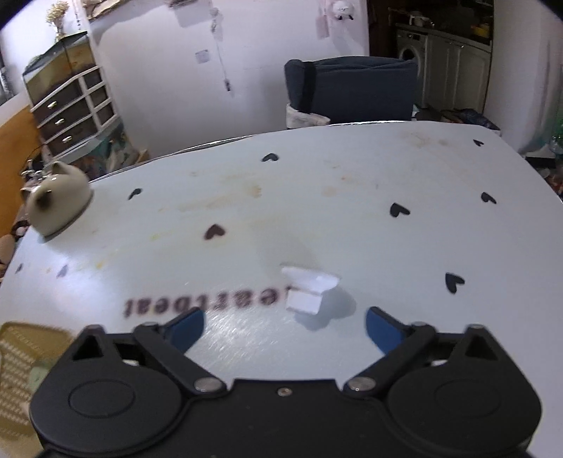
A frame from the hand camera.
estimated depth of pixel (146, 55)	78.5 centimetres
pixel (225, 158) depth estimate	45.1 centimetres
pixel (353, 29) depth from viewpoint	78.3 centimetres
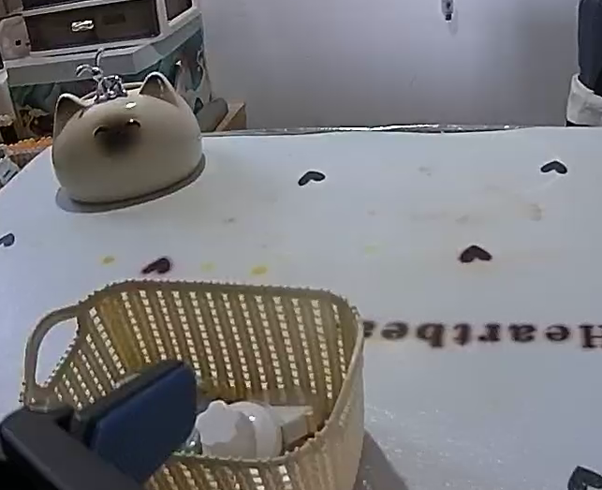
estimated depth of pixel (330, 48)	149.4 centimetres
pixel (443, 142) depth estimate	79.0 centimetres
pixel (159, 37) depth from viewpoint	134.5 centimetres
